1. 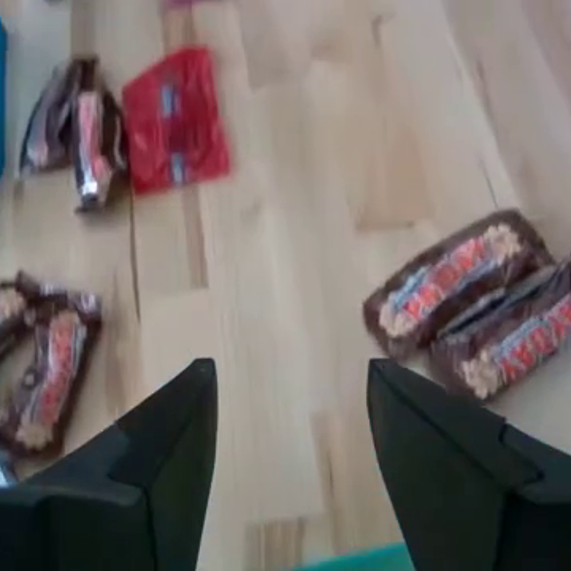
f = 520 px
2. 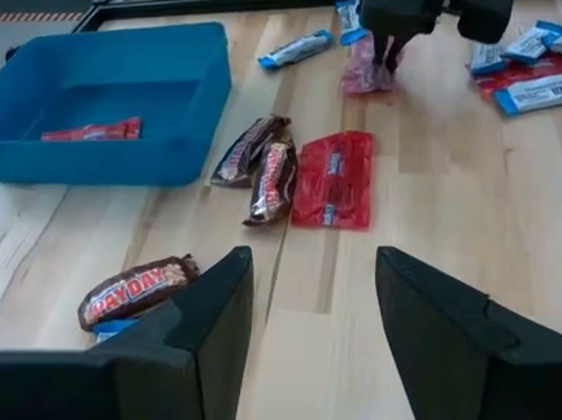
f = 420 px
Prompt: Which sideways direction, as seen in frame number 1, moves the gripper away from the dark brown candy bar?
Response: left

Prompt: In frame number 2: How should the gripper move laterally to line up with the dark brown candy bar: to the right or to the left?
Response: left

